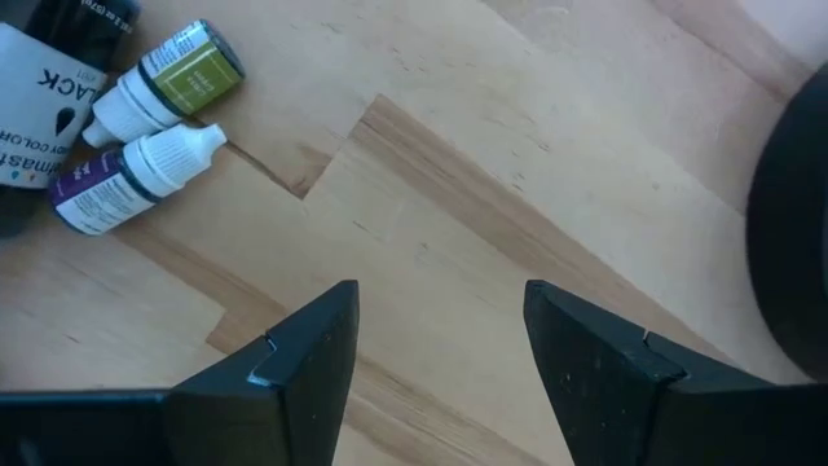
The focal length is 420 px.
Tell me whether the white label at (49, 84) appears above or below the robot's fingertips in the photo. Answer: In the photo, the white label at (49, 84) is above the robot's fingertips.
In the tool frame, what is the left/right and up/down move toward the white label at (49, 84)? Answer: Shift 10.1cm to the left and 5.4cm up.
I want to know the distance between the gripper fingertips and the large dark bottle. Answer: 11.8cm, roughly.
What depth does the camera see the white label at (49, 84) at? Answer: 10.5cm.
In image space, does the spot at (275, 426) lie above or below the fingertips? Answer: The spot at (275, 426) appears below the fingertips in the photo.
